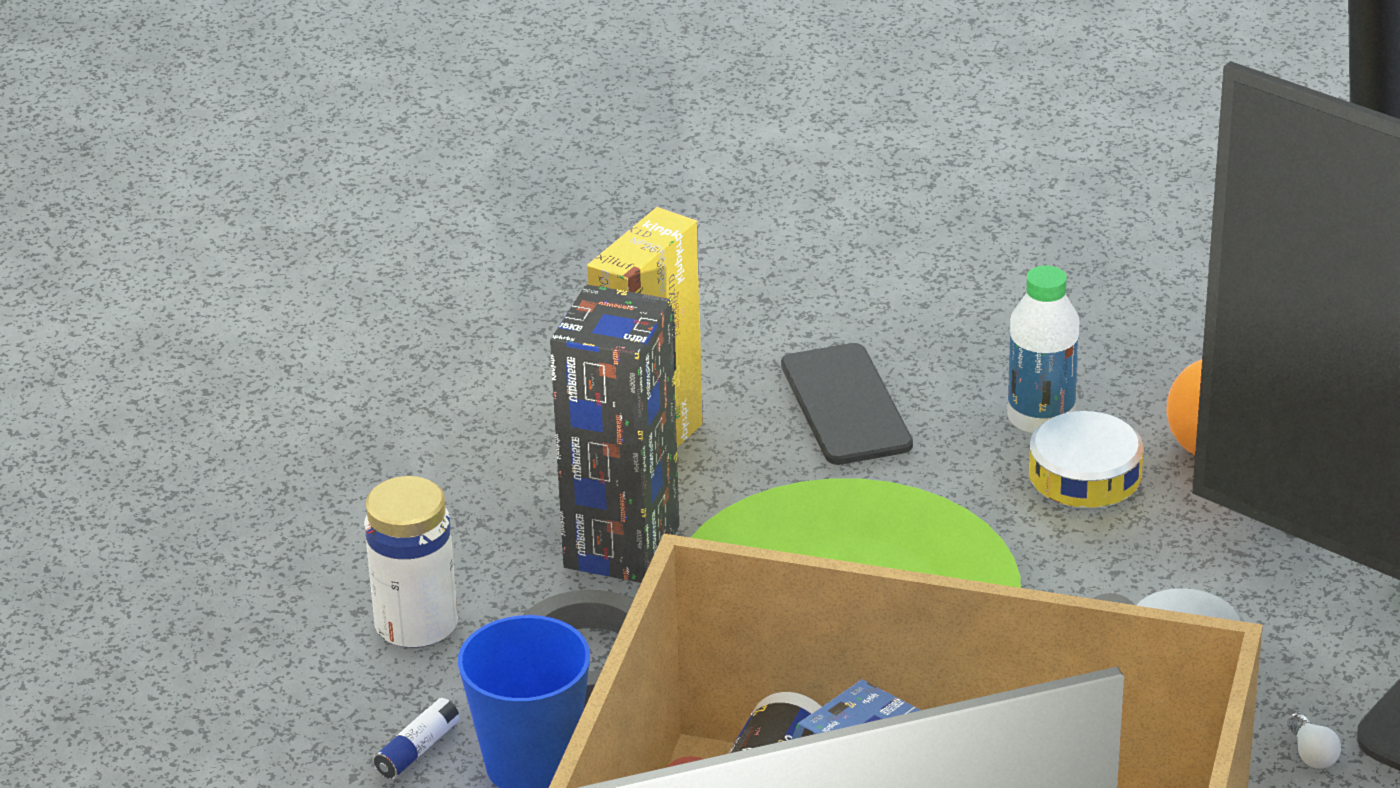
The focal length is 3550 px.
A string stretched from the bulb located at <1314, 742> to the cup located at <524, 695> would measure 2 feet.
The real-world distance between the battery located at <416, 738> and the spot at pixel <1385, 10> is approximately 3 feet.
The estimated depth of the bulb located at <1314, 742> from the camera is 8 feet.
